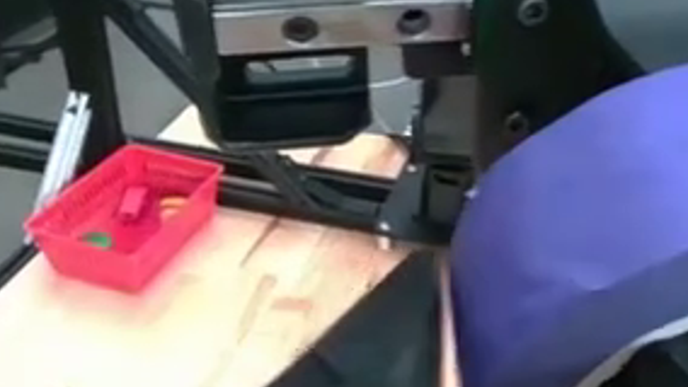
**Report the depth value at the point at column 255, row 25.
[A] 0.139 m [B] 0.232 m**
A

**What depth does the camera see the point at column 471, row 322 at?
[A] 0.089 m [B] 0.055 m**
A

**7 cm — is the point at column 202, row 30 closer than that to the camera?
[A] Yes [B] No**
B

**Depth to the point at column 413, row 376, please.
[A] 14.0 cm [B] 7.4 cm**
B

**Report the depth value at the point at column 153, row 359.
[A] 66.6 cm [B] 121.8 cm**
A

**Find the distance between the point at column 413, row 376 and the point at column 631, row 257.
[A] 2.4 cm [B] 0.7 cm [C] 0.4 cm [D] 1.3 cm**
A

